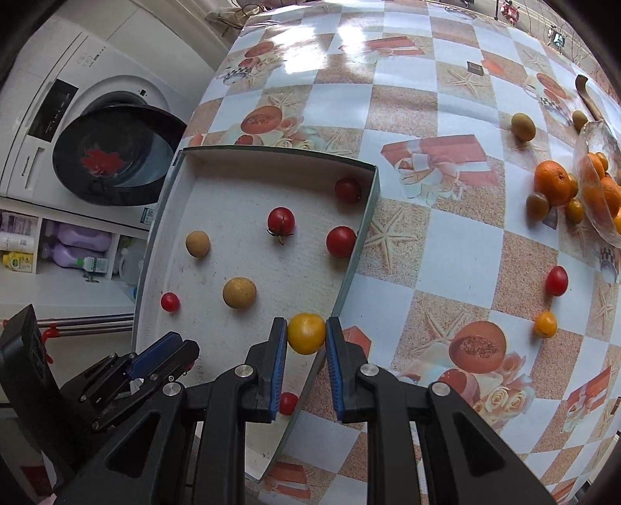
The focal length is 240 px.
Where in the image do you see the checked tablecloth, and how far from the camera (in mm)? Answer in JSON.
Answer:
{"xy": [446, 241], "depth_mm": 156}

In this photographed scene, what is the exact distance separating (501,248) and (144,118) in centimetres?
63.6

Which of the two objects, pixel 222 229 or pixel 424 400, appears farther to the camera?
pixel 222 229

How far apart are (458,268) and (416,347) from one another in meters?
0.067

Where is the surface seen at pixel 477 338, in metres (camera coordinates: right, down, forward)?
(0.131, 0.056, 0.140)

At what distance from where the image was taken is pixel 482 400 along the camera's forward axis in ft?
0.426

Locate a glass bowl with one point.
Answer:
(585, 182)

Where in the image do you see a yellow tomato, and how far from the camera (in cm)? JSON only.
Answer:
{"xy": [306, 333], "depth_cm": 11.3}

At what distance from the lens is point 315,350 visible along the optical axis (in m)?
0.115

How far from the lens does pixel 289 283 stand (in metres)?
0.194

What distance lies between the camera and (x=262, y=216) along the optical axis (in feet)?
0.685

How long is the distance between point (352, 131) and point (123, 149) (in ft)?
1.995

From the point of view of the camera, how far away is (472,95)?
14.6 centimetres

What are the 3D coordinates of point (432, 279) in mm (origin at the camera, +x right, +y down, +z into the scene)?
(94, 11, 158)

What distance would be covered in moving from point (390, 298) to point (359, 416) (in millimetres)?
115

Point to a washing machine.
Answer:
(89, 128)

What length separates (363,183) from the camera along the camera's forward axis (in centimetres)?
16.9

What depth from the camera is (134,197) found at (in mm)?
674

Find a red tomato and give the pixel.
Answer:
[556,280]

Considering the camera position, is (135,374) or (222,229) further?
(222,229)

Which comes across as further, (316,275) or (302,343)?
(316,275)

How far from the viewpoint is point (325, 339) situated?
115mm
